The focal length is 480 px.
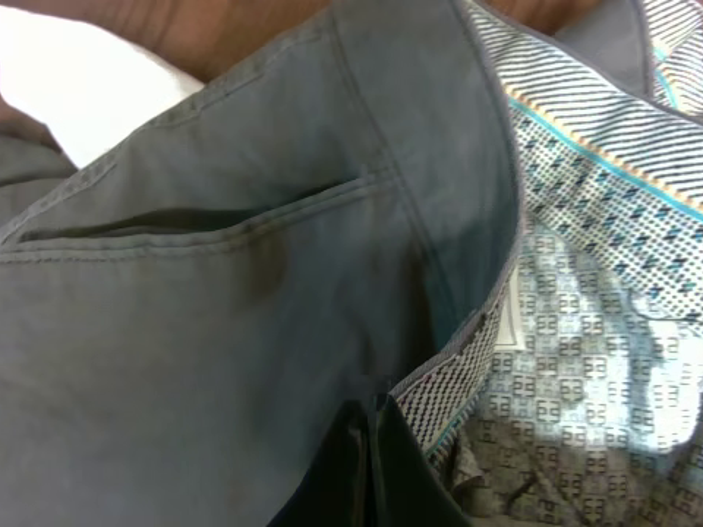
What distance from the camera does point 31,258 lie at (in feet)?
0.56

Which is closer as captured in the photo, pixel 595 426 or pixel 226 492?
pixel 595 426

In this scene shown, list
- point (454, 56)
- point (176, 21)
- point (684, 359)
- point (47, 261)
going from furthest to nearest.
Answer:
point (176, 21)
point (47, 261)
point (454, 56)
point (684, 359)

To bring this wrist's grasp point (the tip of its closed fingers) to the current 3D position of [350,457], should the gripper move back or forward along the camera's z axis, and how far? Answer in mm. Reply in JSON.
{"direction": "back", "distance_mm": 24}

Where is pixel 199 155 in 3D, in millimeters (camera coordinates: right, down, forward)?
(-50, -36, 159)

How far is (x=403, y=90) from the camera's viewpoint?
0.14 metres

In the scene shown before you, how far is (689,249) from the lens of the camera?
11.5 centimetres

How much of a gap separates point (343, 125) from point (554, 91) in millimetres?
65

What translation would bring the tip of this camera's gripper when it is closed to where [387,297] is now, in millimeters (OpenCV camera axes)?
(9, -24, 52)

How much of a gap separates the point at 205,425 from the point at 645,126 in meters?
0.16

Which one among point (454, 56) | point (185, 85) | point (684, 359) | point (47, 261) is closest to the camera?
point (684, 359)

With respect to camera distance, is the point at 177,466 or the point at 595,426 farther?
the point at 177,466

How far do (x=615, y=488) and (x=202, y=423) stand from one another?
0.12 meters

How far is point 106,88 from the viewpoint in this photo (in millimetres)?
225

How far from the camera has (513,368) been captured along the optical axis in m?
0.13

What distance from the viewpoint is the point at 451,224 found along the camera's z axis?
0.14 metres

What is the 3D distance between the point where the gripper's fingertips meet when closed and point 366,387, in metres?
0.05

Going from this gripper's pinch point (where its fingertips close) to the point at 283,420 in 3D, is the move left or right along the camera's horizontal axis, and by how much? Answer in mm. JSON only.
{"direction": "left", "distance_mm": 23}

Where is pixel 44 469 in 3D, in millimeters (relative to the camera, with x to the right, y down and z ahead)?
(-102, 69, 160)

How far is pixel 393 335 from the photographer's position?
0.14 metres

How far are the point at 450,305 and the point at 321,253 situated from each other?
44 millimetres

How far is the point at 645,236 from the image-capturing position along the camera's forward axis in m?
0.12

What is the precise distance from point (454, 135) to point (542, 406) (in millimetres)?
80

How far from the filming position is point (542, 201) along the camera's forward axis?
142 mm

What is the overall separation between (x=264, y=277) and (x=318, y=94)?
0.06 m

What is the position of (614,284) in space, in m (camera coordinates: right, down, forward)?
(0.071, 0.006, 0.125)

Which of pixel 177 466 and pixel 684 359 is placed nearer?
pixel 684 359
